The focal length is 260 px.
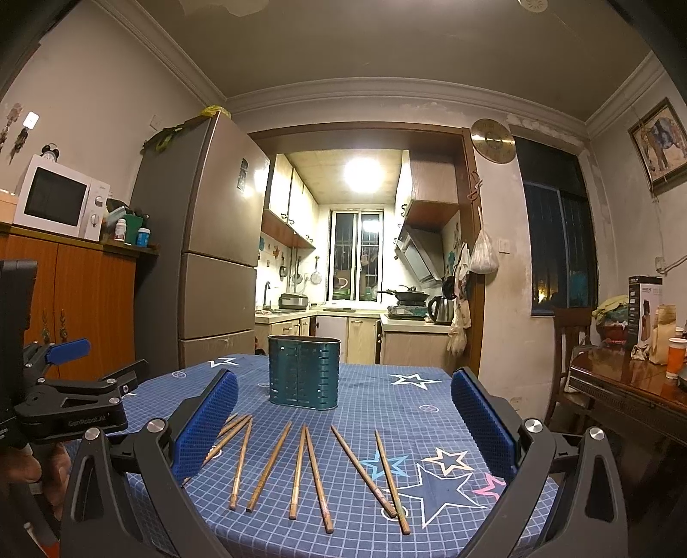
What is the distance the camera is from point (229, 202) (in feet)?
3.70

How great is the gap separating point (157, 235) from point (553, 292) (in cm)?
233.1

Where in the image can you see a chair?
(571, 343)

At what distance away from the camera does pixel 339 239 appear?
3.85m

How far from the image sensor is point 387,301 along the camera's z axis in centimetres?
367.7

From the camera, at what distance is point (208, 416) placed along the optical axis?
0.09m

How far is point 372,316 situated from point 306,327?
0.81 metres

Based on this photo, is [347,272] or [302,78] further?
[347,272]

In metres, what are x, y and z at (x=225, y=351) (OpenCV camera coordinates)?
(-0.551, 0.279, 1.148)

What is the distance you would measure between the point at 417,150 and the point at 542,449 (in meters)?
2.06

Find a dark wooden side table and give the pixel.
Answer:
(622,386)

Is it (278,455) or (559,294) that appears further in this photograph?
(559,294)

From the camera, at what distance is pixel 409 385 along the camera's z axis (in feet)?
2.14

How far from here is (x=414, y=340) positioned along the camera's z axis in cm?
168.9

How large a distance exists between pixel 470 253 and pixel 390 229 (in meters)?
2.35

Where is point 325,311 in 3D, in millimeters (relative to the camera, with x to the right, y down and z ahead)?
(-207, 241, 3352)

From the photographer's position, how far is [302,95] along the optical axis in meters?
1.55

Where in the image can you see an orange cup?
(676, 358)

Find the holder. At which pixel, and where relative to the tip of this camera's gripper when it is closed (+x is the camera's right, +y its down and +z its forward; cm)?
[304, 371], offset (-7.4, 11.7, 37.0)

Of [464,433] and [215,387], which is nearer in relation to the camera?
[215,387]

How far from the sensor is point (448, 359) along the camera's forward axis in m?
1.65
